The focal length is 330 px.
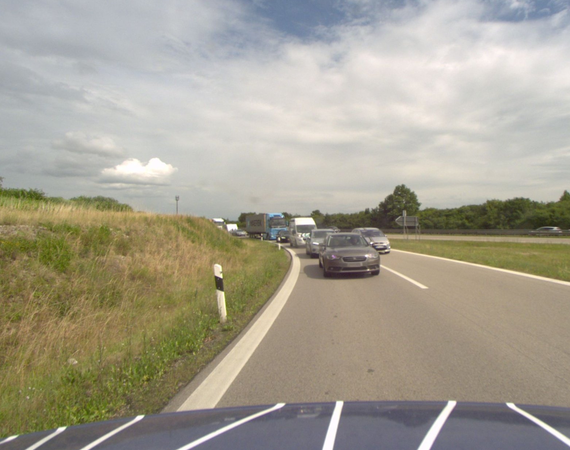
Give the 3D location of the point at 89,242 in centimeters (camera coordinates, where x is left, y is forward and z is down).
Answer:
(555, 1089, 53)

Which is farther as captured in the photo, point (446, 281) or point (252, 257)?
point (252, 257)

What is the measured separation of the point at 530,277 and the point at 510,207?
58.2 meters

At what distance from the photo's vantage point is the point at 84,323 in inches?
301

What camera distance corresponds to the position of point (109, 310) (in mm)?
8254

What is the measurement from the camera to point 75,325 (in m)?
7.31

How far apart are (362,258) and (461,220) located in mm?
62772

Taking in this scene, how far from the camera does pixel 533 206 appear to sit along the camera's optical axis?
56426 millimetres

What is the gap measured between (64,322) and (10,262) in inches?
87.3

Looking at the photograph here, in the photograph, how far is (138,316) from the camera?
8.60 meters

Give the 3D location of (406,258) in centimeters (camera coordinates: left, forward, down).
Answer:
(-656, 1676, 179)

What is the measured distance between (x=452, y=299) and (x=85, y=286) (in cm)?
861

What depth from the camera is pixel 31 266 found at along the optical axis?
8559mm

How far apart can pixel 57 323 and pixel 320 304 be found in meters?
5.10

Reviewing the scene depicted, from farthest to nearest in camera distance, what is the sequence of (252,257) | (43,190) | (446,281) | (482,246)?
(43,190) > (482,246) > (252,257) > (446,281)

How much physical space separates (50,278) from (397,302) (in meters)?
7.84

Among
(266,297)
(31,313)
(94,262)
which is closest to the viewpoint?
(31,313)

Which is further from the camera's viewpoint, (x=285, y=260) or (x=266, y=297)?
(x=285, y=260)

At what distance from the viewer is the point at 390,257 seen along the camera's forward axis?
17.8 metres

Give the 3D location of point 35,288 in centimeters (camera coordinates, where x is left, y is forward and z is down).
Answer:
(504, 789, 133)

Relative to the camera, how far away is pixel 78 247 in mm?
10519

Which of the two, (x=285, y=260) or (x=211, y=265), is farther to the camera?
(x=285, y=260)

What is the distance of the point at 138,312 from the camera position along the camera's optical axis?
869cm
